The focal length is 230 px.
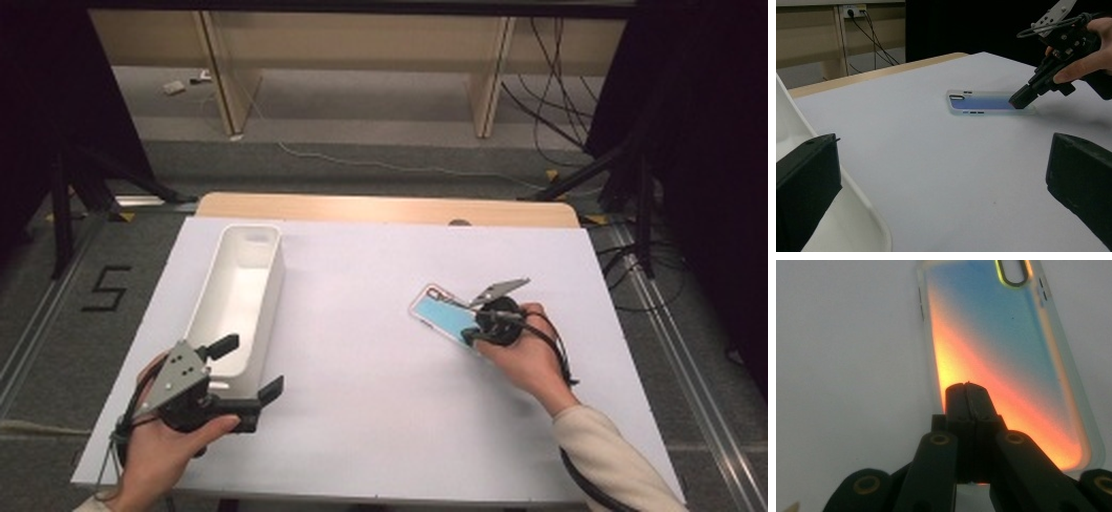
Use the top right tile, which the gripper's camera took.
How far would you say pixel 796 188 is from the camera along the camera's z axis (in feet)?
0.199

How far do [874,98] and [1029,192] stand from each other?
29.7 cm

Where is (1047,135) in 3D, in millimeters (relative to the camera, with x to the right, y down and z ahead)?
(155, 15, 357)

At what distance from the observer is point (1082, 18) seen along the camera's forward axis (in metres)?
0.306

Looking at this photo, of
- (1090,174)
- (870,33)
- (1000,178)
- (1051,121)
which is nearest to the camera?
(1090,174)

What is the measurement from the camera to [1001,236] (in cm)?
20.7

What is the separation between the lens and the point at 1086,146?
0.084 m

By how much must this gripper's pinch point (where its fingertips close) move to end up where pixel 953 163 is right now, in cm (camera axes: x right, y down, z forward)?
(1.2, 3.8, 16.9)

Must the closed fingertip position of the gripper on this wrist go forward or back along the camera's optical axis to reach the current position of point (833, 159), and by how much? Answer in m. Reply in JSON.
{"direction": "back", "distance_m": 0.030}

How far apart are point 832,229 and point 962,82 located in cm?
39.2

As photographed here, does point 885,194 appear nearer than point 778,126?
Yes

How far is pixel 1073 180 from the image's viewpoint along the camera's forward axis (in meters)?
0.085

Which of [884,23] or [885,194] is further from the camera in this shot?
[884,23]

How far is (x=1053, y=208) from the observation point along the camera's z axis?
24.2 cm

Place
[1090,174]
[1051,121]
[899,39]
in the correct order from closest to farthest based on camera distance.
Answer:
[1090,174], [1051,121], [899,39]

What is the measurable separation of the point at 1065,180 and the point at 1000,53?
116.0cm

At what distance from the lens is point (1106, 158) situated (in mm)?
76

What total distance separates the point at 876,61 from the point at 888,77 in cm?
157.5

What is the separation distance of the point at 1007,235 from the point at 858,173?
0.166m

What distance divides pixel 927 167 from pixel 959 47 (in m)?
1.163

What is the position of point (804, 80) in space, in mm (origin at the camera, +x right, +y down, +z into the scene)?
(-1317, -433, 2043)

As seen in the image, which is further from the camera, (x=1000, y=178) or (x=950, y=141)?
(x=950, y=141)

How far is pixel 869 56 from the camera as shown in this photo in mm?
1886

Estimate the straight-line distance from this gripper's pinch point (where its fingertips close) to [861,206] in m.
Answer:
0.056

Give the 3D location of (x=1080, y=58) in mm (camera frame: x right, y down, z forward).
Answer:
(187, -93, 327)

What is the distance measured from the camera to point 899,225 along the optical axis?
0.670ft

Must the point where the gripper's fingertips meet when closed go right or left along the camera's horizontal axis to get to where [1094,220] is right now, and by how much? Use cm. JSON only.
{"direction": "right", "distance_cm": 4.9}
